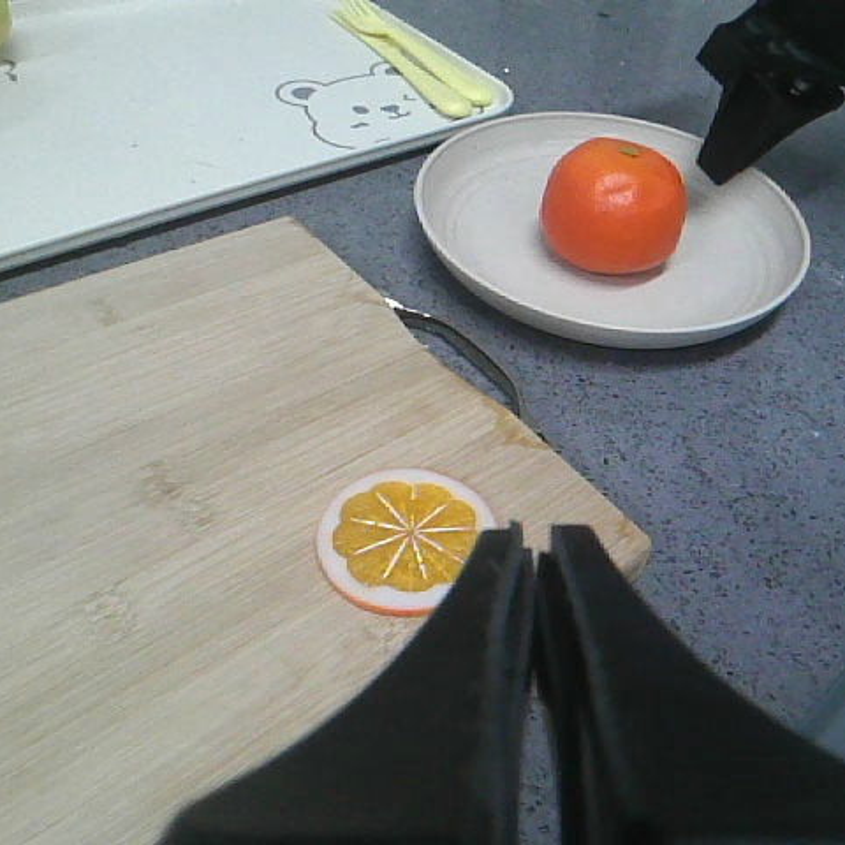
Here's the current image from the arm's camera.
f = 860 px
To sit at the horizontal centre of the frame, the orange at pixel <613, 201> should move left.
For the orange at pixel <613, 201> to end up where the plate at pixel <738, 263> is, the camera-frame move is 7 cm to the right, 2 cm down and 6 cm forward.
